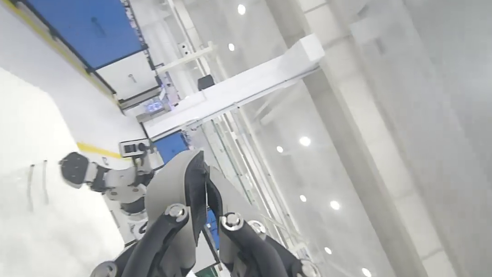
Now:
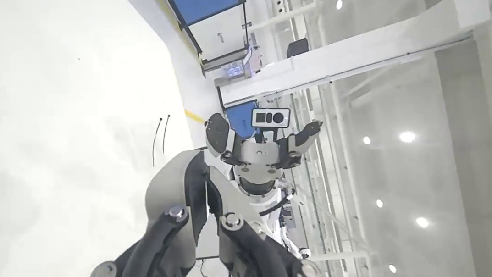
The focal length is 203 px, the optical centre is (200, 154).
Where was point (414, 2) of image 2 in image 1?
[280, 45]
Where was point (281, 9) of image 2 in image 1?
[187, 52]
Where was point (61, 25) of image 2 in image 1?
out of view
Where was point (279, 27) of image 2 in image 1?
[188, 66]
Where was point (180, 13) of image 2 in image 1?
[84, 59]
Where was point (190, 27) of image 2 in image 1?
[98, 71]
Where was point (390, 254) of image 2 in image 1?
[321, 239]
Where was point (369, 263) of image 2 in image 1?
[308, 251]
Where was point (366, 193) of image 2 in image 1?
[290, 192]
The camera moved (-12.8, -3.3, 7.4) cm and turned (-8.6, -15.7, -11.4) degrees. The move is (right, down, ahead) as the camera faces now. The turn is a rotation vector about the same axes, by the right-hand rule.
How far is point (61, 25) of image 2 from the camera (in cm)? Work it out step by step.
In image 1: out of view, so can't triangulate
Depth ≈ 26.4 cm
